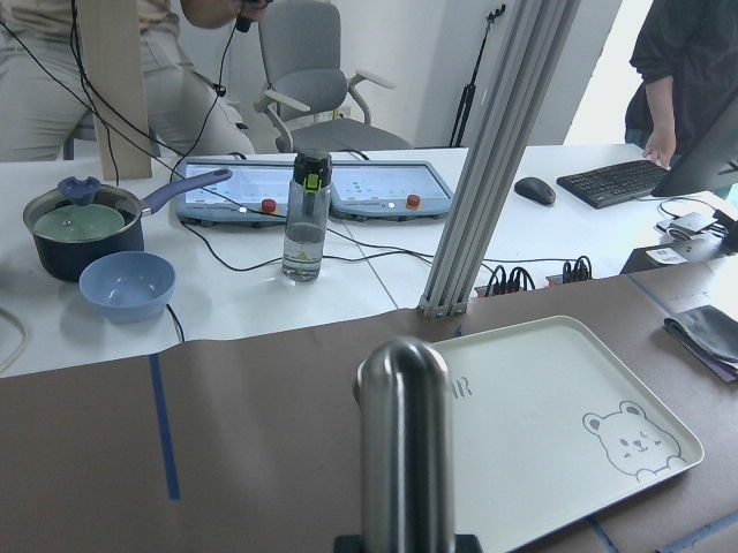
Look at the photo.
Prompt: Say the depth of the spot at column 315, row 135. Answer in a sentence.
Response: The distance from the camera to the spot at column 315, row 135 comes out to 218.5 centimeters.

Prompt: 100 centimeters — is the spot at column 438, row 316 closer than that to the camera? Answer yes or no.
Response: Yes.

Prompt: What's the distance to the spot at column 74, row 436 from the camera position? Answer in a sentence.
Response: The spot at column 74, row 436 has a depth from the camera of 53.9 centimeters.

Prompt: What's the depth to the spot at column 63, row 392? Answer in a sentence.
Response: The z-distance from the camera to the spot at column 63, row 392 is 57.7 centimeters.

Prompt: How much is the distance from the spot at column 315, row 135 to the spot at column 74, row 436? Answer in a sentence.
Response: The direct distance between the spot at column 315, row 135 and the spot at column 74, row 436 works out to 180.9 centimeters.

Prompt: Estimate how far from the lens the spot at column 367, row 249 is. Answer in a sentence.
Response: The range from the camera to the spot at column 367, row 249 is 106.0 centimeters.

